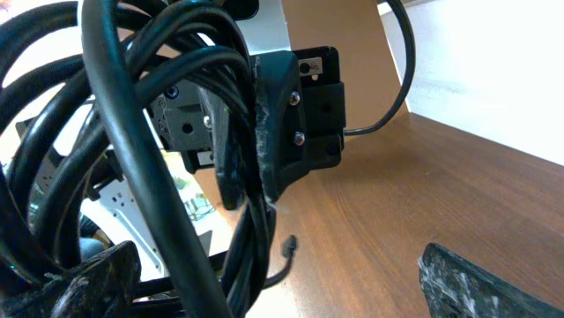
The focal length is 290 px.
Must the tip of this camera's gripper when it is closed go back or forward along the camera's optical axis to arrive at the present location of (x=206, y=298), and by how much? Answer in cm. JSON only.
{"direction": "back", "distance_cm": 3.4}

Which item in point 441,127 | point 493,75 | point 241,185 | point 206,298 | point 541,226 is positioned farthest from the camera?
point 441,127

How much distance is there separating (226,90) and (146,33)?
31 mm

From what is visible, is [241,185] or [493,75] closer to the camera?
[241,185]

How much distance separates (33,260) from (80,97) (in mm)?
42

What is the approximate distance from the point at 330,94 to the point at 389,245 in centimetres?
49.7

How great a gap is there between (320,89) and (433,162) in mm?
687

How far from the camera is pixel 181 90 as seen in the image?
152 mm

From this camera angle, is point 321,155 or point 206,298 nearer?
point 206,298

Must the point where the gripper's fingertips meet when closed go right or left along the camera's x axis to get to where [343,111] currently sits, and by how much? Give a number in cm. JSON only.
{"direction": "right", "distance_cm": 3.7}

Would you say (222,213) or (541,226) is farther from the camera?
(222,213)

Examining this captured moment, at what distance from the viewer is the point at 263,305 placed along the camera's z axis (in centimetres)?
57.8

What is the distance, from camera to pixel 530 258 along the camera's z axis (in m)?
0.43

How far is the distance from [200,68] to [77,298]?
0.07 metres

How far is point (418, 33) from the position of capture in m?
0.81

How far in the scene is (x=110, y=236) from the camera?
0.43 metres

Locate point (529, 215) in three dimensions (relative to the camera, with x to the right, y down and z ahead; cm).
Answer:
(43.4, 10.1, 49.4)

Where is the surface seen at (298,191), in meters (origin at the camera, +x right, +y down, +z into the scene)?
(0.058, 0.106, 0.913)

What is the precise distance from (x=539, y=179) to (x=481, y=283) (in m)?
0.66

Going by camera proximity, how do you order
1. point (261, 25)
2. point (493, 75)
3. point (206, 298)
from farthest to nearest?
point (493, 75)
point (261, 25)
point (206, 298)

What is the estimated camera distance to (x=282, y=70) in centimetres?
12.9

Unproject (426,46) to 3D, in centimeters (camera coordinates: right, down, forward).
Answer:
(41.2, -31.4, 80.2)

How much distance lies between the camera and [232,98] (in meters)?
0.10

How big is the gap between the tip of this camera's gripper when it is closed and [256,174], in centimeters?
3.1

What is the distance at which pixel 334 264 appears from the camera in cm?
58.9

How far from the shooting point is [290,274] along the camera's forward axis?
2.033 feet

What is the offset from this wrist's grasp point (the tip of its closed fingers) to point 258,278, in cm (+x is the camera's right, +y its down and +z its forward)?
(-0.9, 1.5, 2.3)
